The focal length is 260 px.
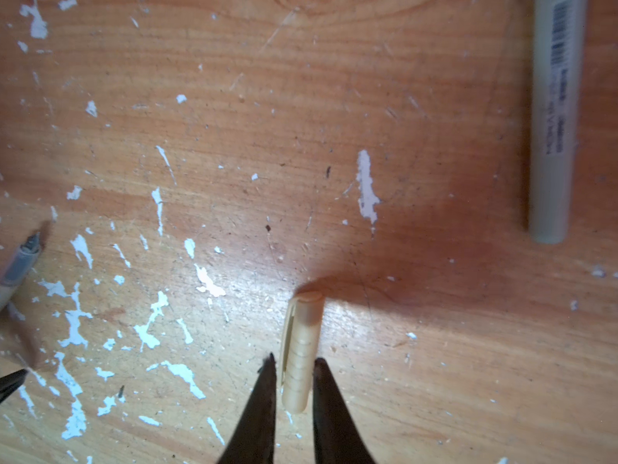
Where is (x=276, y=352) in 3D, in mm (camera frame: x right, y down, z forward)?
(-18, 59, 137)

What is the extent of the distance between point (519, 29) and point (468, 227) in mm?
66

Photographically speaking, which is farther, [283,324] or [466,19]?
[283,324]

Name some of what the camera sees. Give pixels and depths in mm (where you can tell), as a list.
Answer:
- pale pen [553,120]: 88 mm
- beige pen cap [300,345]

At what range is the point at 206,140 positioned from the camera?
11.7cm

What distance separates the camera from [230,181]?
12.0cm

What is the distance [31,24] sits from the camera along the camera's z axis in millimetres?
117

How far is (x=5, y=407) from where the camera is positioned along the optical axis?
188mm

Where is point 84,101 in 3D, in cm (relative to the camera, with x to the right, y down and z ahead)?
(-11.3, -6.1, 12.2)

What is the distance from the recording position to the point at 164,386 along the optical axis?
156 millimetres

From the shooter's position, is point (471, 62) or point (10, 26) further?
point (10, 26)

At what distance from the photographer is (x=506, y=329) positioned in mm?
115

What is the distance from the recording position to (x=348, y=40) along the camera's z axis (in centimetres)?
9.9

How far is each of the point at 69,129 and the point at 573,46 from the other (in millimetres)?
210

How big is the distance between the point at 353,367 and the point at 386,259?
55 mm

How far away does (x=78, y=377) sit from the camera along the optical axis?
16.7 cm

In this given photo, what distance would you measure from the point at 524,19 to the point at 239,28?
10.3cm

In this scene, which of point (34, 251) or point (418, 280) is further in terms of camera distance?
point (34, 251)
